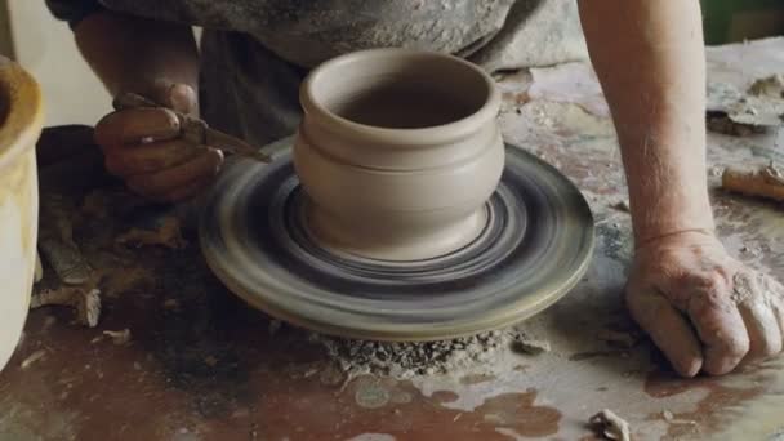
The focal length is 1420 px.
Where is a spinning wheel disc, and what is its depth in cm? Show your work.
Position in the image: (397, 290)
Edges: (204, 252), (587, 259)
Size in pixels = sqrt((587 - 204)^2 + (259 - 252)^2) = 383 px
True size: about 28.6 cm
Distance from the camera = focal length * true size / size in pixels = 1420 * 28.6 / 383 = 106.0 cm
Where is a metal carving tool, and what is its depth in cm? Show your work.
Position in the image: (196, 129)
Edges: (117, 96), (270, 161)
Size in pixels = sqrt((270 - 117)^2 + (161 - 96)^2) = 166 px
True size: about 13.9 cm
Distance from the camera = focal length * true size / size in pixels = 1420 * 13.9 / 166 = 118.9 cm
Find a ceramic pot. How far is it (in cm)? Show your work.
Position in the image: (397, 152)
Edges: (374, 258), (421, 52)
Size in pixels = sqrt((421 - 374)^2 + (258 - 52)^2) = 211 px
True size: about 15.7 cm
Distance from the camera = focal length * true size / size in pixels = 1420 * 15.7 / 211 = 105.7 cm
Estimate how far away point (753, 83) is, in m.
1.505
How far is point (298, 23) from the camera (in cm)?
132.0
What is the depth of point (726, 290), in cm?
105.0
